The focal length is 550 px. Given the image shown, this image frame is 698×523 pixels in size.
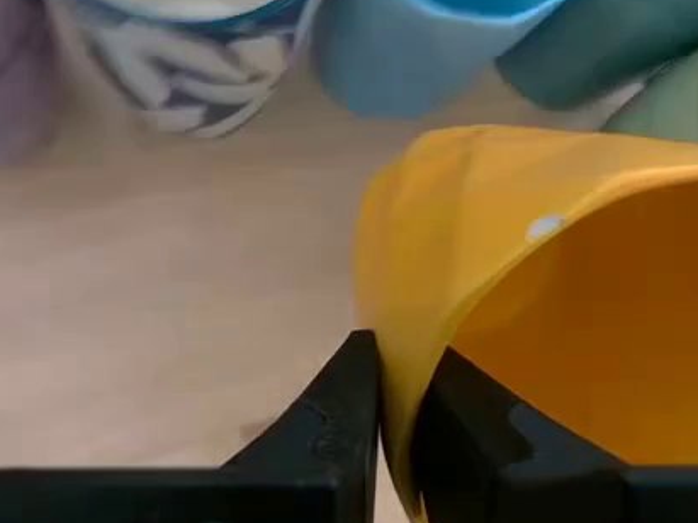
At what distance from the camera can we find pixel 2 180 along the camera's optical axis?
221 millimetres

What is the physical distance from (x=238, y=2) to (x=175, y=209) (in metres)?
0.12

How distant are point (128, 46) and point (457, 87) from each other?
0.451ft

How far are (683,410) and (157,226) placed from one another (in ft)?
0.65

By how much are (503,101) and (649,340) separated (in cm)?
18.4

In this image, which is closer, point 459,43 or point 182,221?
point 459,43

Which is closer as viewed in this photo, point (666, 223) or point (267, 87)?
point (666, 223)

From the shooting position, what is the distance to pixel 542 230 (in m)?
0.07

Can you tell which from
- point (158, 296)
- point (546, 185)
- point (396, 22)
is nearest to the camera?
point (546, 185)

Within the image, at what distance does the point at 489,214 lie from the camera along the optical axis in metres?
0.08

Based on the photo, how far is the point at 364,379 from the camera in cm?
8.2

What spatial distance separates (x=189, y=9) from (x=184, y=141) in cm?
11.0

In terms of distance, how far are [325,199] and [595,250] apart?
0.455ft

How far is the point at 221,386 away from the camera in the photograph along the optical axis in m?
0.23

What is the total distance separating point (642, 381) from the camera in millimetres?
128

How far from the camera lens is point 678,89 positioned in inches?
7.39

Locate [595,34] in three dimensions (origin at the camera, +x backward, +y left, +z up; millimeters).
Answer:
(-229, -104, 95)

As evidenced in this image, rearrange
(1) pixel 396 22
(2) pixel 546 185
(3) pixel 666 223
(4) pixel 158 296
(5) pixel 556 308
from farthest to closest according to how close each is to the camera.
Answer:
(4) pixel 158 296
(1) pixel 396 22
(5) pixel 556 308
(3) pixel 666 223
(2) pixel 546 185

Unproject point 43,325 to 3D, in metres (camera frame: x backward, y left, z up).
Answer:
(-0.217, 0.122, -0.025)

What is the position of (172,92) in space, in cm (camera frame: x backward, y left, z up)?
(-17.6, 5.7, 5.5)

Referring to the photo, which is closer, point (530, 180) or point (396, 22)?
point (530, 180)

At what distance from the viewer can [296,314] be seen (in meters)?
0.24

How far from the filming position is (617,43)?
0.23 meters
